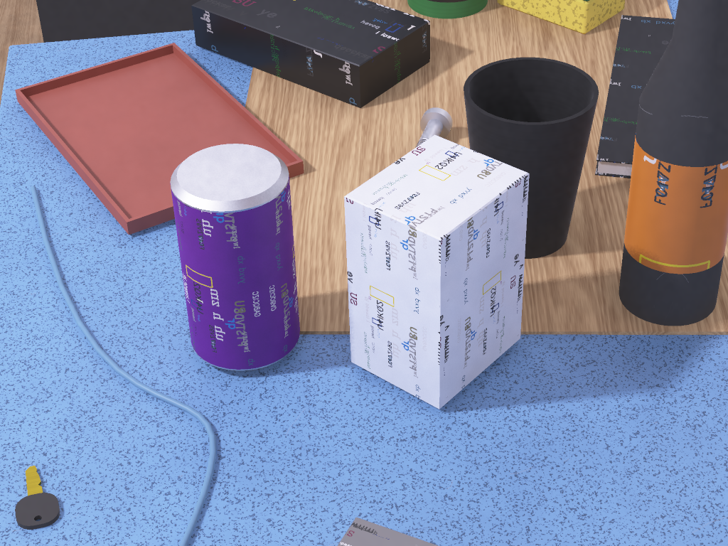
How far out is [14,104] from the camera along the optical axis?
3.570 ft

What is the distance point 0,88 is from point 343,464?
7.257 feet

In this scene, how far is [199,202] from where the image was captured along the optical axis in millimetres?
757

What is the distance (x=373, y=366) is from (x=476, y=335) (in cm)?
6.5

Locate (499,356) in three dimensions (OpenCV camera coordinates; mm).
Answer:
(80, 50, 831)

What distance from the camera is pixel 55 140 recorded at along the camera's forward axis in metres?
1.03

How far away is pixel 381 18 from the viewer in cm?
110.2

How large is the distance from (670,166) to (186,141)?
1.277 feet

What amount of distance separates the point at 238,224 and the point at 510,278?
0.16 metres

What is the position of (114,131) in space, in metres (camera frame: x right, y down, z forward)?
(-0.185, -0.105, 1.042)

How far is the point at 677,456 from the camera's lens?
766mm

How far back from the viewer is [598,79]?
3.580 feet

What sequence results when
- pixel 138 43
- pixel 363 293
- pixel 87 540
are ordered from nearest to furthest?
pixel 87 540 → pixel 363 293 → pixel 138 43

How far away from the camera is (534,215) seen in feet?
2.90

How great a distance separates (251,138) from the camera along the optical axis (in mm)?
1029

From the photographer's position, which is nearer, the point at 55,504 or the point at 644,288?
the point at 55,504

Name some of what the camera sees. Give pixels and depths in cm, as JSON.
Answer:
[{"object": "key", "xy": [36, 504], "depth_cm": 74.6}, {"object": "tray", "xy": [142, 128], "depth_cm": 104.5}]

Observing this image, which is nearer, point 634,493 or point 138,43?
point 634,493
